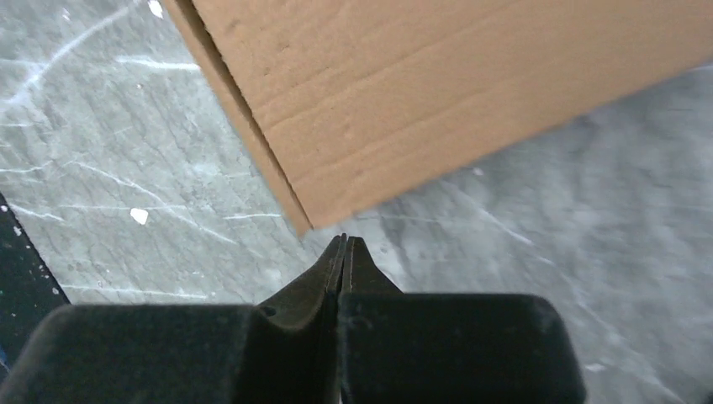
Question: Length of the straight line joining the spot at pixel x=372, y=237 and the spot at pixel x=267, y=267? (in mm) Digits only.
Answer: 61

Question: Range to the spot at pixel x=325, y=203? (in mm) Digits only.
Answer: 123

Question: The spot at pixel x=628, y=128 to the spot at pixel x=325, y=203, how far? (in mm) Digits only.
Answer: 145

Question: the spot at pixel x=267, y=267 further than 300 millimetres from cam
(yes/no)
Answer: no

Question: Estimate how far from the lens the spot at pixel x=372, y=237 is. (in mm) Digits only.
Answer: 191

